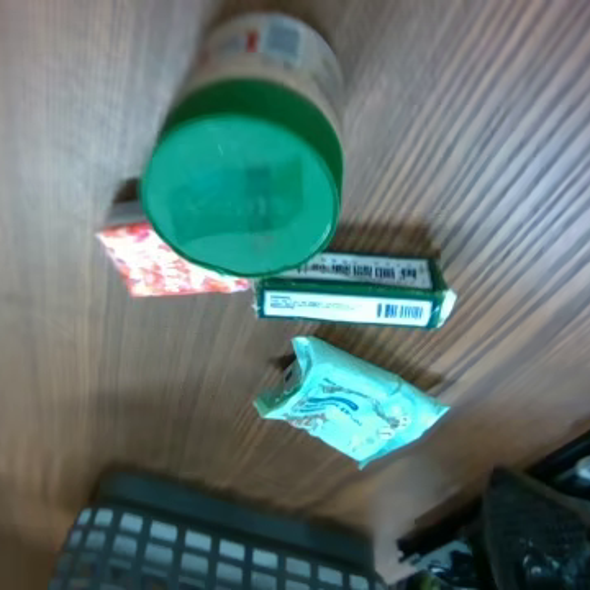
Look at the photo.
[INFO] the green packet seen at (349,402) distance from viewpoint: 35 centimeters
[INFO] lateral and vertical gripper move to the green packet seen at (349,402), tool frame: 8 centimeters right, 14 centimeters down
